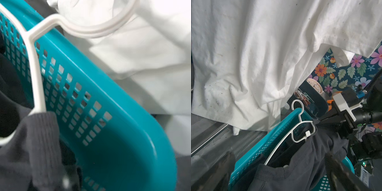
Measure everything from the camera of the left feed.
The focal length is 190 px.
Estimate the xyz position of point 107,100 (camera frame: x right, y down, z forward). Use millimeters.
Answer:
(7, 3, 148)

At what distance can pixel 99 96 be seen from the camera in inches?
5.97

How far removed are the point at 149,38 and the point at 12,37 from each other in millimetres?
130

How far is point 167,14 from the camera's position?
15.3cm

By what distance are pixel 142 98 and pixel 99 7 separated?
0.10 m

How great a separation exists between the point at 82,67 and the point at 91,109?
1.42 inches

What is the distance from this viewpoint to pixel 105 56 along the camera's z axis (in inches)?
7.16

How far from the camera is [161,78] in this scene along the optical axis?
19.5 cm

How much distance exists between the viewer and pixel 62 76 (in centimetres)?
16.8

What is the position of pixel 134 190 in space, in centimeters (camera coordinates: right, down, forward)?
(2.2, 5.4, 14.2)

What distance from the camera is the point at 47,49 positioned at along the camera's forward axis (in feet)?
0.52

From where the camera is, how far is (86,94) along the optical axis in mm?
162

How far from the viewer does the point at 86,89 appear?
158 millimetres

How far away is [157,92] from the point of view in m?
0.20

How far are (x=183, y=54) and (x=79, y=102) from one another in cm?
8.5

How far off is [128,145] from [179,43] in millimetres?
79

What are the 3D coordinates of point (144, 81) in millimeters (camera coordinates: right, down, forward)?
(44, -14, 205)

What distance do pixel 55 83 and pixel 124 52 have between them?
6.6cm
